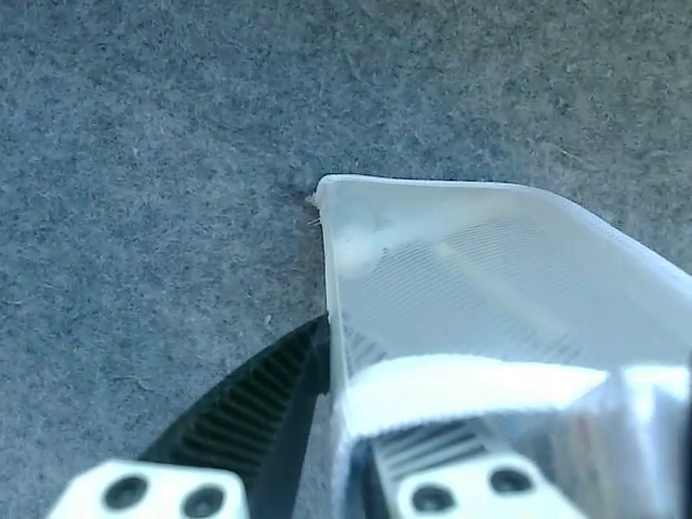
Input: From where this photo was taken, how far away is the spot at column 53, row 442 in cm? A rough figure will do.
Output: 27 cm
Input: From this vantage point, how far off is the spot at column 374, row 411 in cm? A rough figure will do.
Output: 9 cm
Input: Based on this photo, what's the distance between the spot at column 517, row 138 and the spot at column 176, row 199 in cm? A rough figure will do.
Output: 19 cm
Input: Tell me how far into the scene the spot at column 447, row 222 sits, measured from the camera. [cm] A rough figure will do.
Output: 25 cm
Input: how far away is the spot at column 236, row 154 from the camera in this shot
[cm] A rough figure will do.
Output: 26 cm
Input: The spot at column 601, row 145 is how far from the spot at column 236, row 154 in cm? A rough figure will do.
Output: 20 cm
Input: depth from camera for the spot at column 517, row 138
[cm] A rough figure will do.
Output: 27 cm
